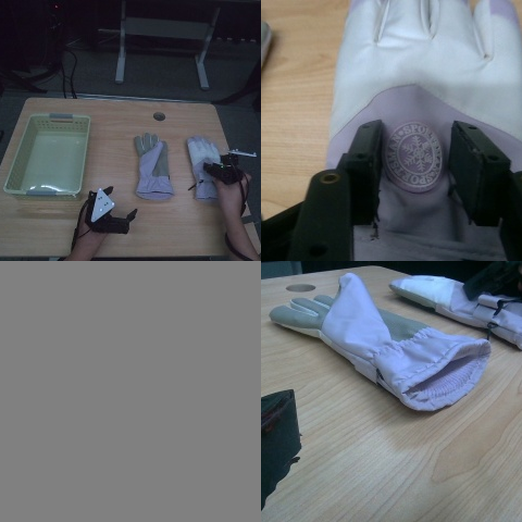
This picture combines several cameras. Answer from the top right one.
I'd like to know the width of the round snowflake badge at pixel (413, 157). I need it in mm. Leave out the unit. 23
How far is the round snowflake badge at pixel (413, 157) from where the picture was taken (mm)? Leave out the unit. 96
